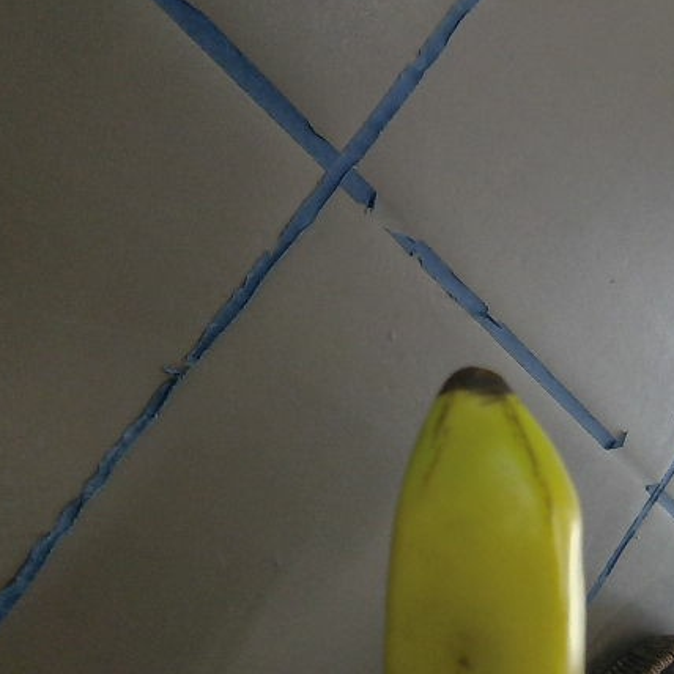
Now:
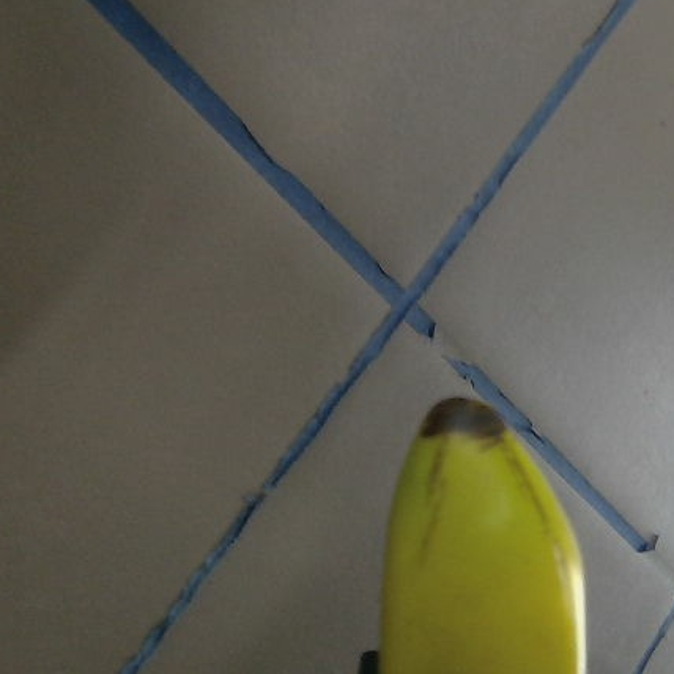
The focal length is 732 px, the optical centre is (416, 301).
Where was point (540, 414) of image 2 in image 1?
[496, 299]
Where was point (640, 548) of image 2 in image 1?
[607, 445]
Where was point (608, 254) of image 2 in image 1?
[569, 128]
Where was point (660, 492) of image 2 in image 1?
[628, 388]
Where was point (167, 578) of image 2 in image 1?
[87, 453]
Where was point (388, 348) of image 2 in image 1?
[323, 217]
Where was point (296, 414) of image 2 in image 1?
[222, 284]
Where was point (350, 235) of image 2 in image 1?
[273, 87]
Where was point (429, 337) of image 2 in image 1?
[369, 208]
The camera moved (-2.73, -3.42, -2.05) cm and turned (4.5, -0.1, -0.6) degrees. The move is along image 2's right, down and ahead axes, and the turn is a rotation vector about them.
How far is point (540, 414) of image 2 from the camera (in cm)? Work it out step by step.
In image 1: (496, 299)
Lens distortion: small
With the camera's turn undone = (496, 299) rotated by (-4.5, 0.1, 0.6) degrees = (497, 357)
Shift in y = 357 - 414 = -57 px
Pixels from centre = 357 - 301 = 56 px
Depth = (focal length × move down - pixels from centre × move ahead) / shift = (732 × (-3.42) - 56 × (-2.05)) / (-57) = (-2503.44 - (-114.8)) / (-57) = -2388.64 / (-57) = 41.9 cm
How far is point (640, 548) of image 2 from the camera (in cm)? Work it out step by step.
In image 1: (607, 445)
Lens distortion: small
With the camera's turn undone = (607, 445) rotated by (-4.5, 0.1, 0.6) degrees = (610, 508)
Shift in y = 508 - 548 = -40 px
Pixels from centre = 508 - 301 = 207 px
Depth = (focal length × move down - pixels from centre × move ahead) / shift = (732 × (-3.42) - 207 × (-2.05)) / (-40) = (-2503.44 - (-424.35)) / (-40) = -2079.09 / (-40) = 52.0 cm
